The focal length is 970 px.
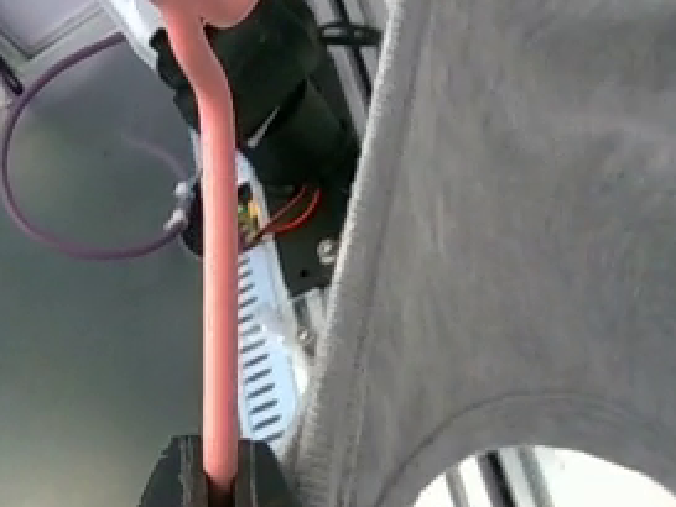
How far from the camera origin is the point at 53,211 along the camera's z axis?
75.8 cm

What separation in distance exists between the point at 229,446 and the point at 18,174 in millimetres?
734

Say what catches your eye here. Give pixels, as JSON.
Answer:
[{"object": "grey cloth", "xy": [674, 144]}]

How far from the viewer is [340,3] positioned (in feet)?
2.398

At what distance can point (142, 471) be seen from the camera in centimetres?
58.5

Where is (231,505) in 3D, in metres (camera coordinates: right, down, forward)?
(-0.013, 0.030, 0.112)

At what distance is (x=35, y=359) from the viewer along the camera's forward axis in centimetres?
68.0

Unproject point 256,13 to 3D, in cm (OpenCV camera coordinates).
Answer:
(-4.5, -12.9, 53.5)

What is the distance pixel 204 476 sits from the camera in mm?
119

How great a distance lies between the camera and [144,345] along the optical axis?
638 mm

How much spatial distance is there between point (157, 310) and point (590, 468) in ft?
1.013

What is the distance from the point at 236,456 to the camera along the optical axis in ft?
0.415

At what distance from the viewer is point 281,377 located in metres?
0.573
